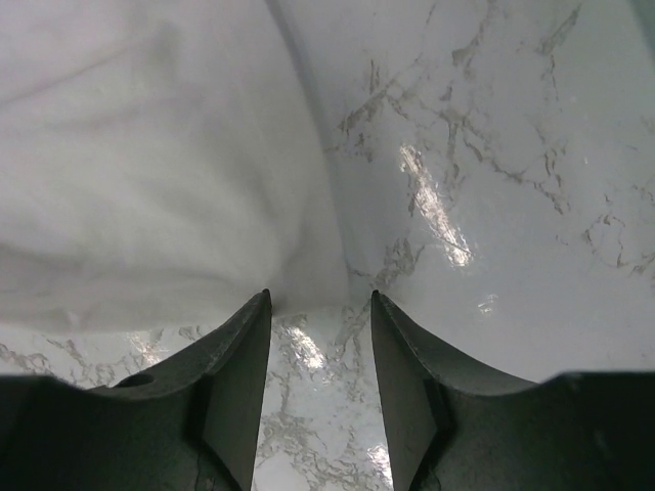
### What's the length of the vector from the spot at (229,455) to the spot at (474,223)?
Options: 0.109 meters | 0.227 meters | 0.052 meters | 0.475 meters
0.109 meters

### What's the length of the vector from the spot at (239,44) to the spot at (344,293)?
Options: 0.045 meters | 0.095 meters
0.095 meters

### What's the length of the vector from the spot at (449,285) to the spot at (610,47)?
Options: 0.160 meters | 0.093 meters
0.093 meters

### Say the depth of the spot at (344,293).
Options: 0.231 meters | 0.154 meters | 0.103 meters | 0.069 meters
0.154 meters

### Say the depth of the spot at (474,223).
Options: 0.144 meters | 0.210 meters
0.144 meters

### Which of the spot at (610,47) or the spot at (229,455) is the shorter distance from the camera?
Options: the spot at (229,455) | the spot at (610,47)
the spot at (229,455)

